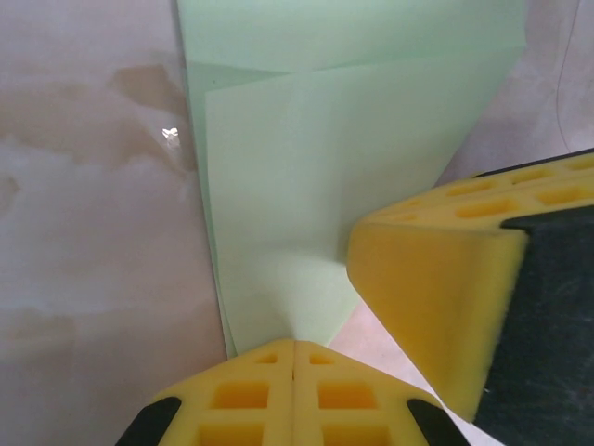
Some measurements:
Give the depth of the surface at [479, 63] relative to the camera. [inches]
4.1 in.
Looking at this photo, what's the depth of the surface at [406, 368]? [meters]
0.121 m.
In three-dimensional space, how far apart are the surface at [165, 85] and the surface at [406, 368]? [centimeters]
11.0 cm.
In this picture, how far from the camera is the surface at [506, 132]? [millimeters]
117 mm.
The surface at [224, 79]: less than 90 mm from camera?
Yes.
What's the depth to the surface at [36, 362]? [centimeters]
6.6 cm.
